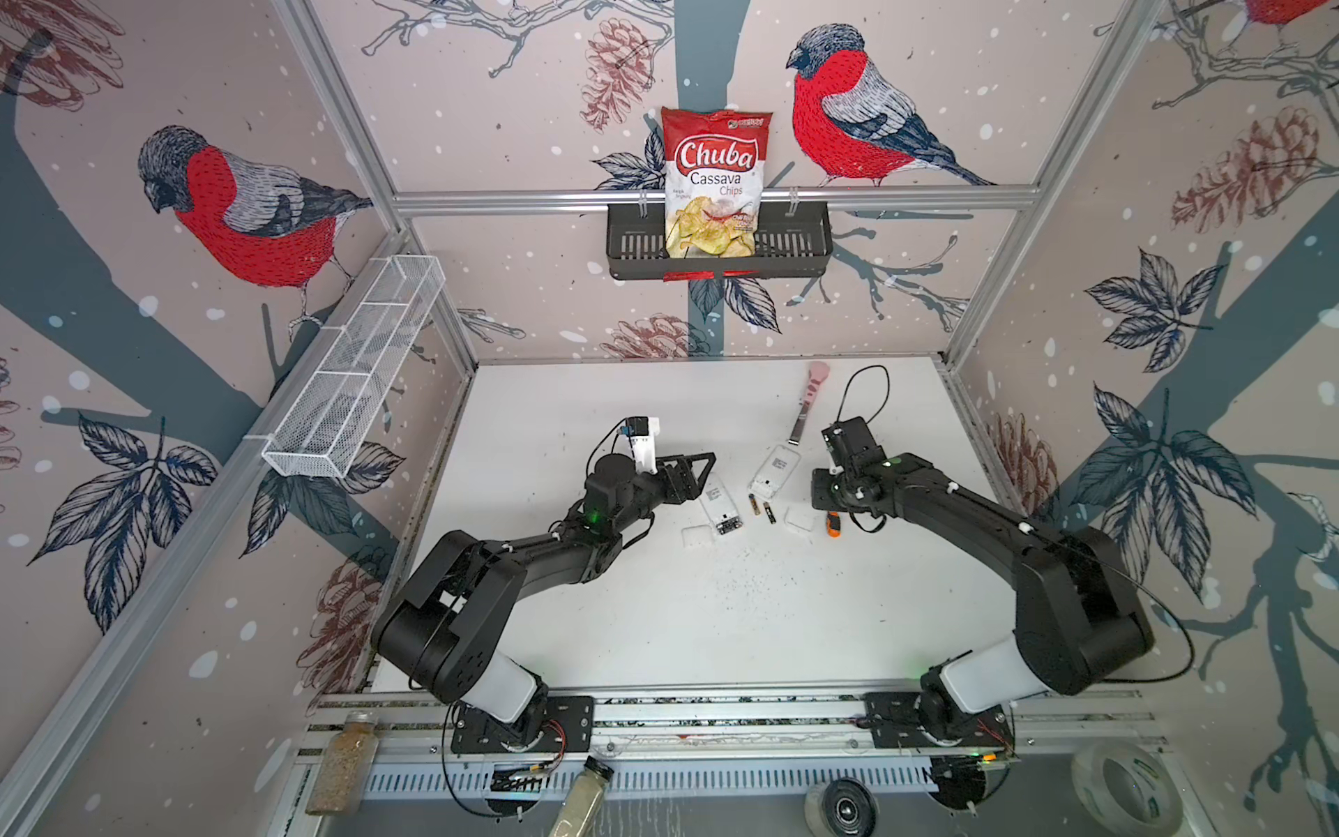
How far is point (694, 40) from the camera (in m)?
0.796
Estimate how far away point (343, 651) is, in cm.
82.5
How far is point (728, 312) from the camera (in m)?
1.186
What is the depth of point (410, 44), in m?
0.785
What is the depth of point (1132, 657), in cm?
45.1
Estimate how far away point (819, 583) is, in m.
0.883
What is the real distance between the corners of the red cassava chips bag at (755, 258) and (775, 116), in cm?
23.0
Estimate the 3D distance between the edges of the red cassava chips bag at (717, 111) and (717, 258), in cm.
23.2
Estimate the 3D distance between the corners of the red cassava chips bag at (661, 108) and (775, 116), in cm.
19.1
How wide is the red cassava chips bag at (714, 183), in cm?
17.1
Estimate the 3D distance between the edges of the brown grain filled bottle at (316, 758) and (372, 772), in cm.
7.5
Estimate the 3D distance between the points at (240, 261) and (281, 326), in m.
0.099
